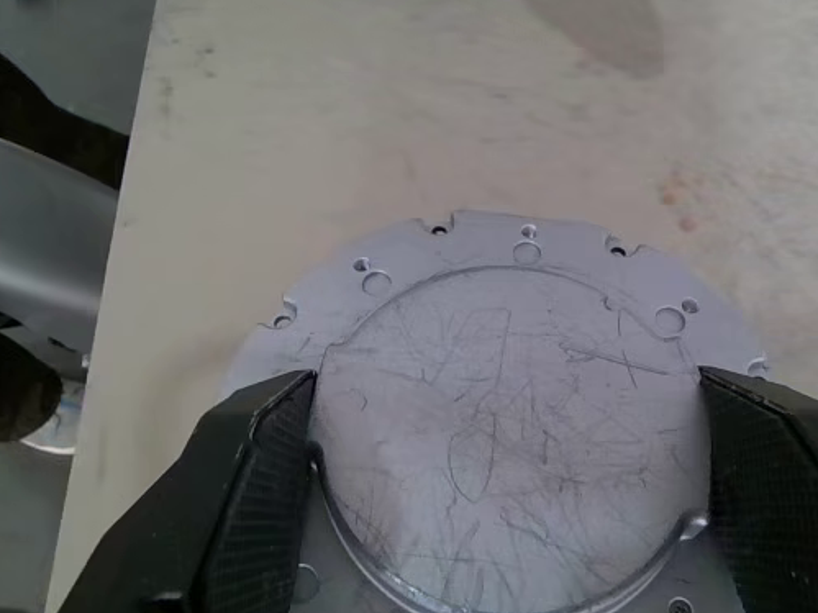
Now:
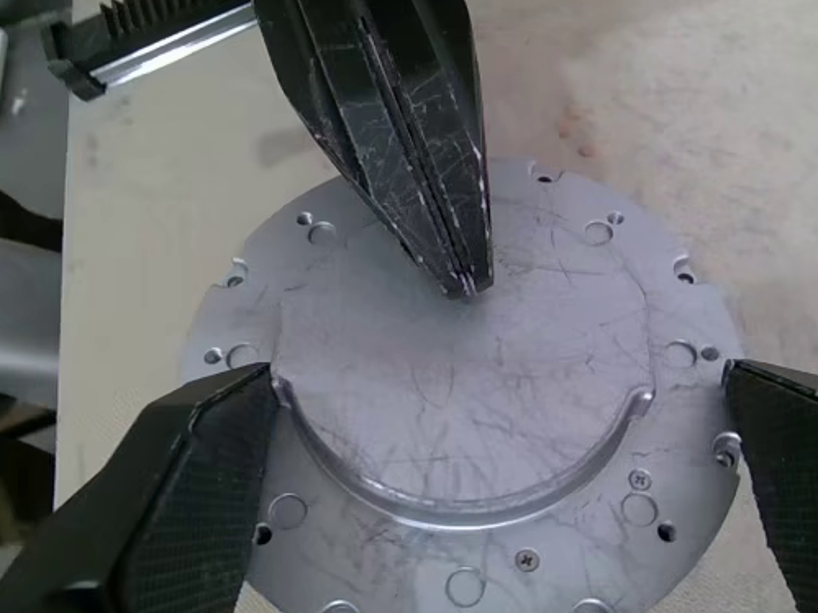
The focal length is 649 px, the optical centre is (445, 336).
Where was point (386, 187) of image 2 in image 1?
moved
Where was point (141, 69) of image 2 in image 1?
moved
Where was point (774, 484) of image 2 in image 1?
on the gripper
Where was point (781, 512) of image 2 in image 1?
on the gripper
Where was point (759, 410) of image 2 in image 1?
on the gripper
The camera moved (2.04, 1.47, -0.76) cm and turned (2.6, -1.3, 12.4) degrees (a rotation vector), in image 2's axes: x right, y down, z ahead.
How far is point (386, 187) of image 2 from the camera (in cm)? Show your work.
Match in image 1: it moved, so can't triangulate
Estimated depth ≈ 10.0 cm
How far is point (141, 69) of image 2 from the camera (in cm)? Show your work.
Match in image 1: it moved, so can't triangulate
Estimated depth ≈ 13.9 cm
